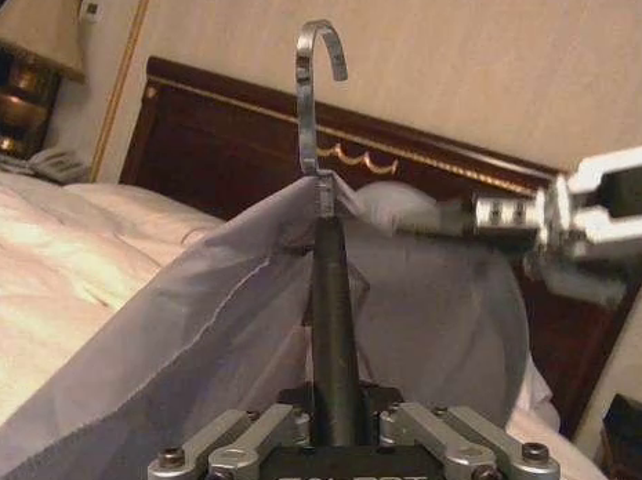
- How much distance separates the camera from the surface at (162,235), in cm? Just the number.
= 170.8
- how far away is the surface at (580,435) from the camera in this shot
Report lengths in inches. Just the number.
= 61.8
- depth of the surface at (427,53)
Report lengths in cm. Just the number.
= 187.7
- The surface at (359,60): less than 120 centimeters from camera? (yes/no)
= no
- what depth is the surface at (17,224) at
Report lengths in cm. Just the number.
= 108.0
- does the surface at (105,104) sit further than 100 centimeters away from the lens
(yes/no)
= yes
